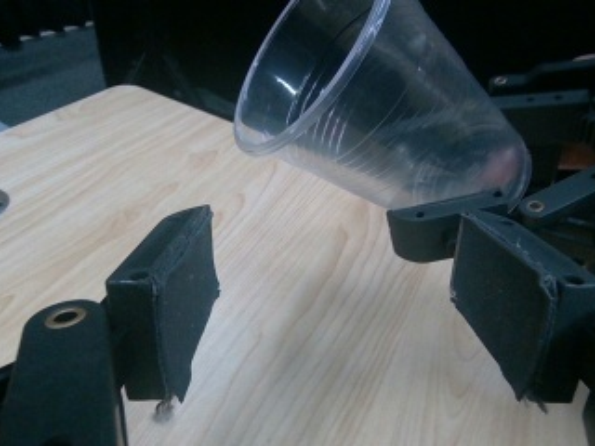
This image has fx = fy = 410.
Operator: Find the cup and give the pixel.
Robot: (378, 112)
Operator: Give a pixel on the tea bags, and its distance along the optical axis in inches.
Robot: no tea bags visible
Operator: Which of the point at (298, 344) and the point at (125, 342) is at the front, depth-wise?
Robot: the point at (125, 342)
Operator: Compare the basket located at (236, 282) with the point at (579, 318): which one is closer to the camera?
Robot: not visible
